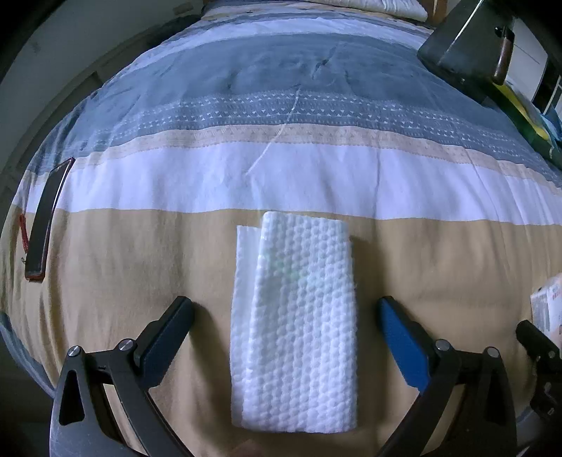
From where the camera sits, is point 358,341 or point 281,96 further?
point 281,96

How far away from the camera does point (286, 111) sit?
0.488 ft

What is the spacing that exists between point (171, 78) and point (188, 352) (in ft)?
0.991

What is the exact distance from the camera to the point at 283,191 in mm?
125

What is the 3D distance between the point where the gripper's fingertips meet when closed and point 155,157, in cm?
13.9

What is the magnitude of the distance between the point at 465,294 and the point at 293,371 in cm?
11.4

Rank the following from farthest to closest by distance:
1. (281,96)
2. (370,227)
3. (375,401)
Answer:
1. (281,96)
2. (370,227)
3. (375,401)

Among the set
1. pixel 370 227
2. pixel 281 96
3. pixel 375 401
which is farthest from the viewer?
pixel 281 96

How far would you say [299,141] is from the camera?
0.138m

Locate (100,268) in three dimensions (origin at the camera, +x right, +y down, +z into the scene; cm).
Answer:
(-12.5, 2.0, 10.7)

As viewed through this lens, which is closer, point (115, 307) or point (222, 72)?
point (115, 307)

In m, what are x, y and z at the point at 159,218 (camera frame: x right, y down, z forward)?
(-0.077, -0.012, 0.118)

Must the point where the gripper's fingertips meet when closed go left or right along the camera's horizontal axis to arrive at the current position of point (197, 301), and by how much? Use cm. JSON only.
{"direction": "left", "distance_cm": 4.4}

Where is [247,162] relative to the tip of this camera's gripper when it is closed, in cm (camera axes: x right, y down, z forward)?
(-2.3, -8.3, 0.1)

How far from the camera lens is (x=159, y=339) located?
70 millimetres

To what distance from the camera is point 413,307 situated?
0.323 ft

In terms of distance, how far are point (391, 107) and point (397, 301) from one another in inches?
6.46

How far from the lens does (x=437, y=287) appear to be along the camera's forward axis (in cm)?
10.0

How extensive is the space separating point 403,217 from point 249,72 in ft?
0.682

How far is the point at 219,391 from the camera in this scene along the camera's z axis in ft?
0.284

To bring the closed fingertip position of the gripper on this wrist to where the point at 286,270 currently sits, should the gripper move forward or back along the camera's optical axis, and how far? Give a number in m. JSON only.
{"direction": "back", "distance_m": 0.036}

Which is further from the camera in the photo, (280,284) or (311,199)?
(311,199)

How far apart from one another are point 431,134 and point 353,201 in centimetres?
11.2

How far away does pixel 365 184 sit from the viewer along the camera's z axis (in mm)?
126

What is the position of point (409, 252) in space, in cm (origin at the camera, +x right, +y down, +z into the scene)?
(7.0, 0.8, 10.9)

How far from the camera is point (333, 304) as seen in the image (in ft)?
0.289

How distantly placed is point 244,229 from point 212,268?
1.05 inches
